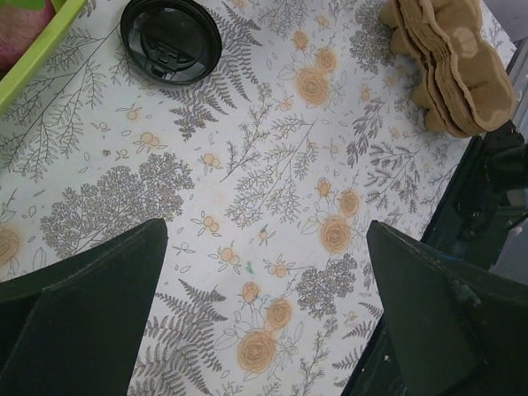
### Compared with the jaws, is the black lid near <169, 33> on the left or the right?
left

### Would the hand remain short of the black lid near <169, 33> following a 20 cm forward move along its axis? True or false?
true

